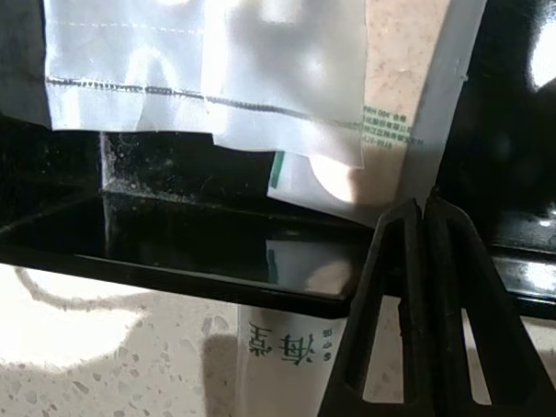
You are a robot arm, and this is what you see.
* **farther of the spot at pixel (420, 253) and the spot at pixel (146, 366):** The spot at pixel (146, 366)
* **front-most of the spot at pixel (184, 328), the spot at pixel (442, 64):** The spot at pixel (442, 64)
* **the spot at pixel (111, 245) depth from viewpoint:** 14.8 cm
* **the spot at pixel (111, 245) / the spot at pixel (146, 366) distance:** 7.0 cm
* **the spot at pixel (357, 106) depth value:** 14.6 cm
